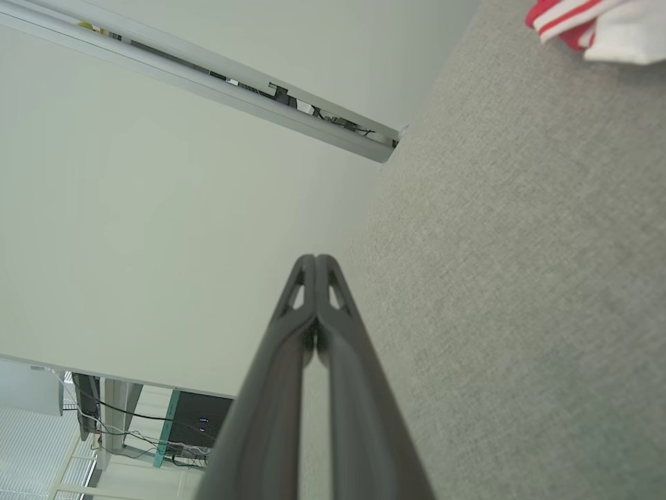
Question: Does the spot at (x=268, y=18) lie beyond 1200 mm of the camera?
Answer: nope

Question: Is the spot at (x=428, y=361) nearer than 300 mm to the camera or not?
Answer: yep

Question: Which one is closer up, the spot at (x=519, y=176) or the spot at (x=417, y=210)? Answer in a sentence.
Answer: Between the spot at (x=519, y=176) and the spot at (x=417, y=210), the one more in the foreground is the spot at (x=519, y=176).

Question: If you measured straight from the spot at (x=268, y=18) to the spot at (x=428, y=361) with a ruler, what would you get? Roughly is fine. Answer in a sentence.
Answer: Measured point to point, the spot at (x=268, y=18) and the spot at (x=428, y=361) are 568 mm apart.

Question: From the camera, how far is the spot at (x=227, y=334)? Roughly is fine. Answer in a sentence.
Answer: The image puts the spot at (x=227, y=334) at a depth of 988 mm.

